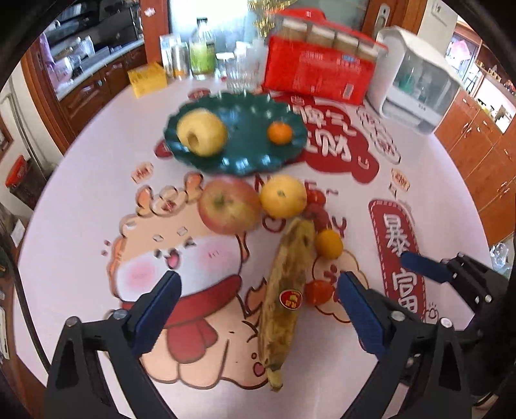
If the small lemon-coloured fruit at (328, 243) is towed to the right on screen, is it being pulled toward the red apple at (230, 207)?
=> No.
Taking horizontal pixel position as a number rising toward the right, does the red apple score lower than the small lemon-coloured fruit at (328, 243)?
=> Yes.
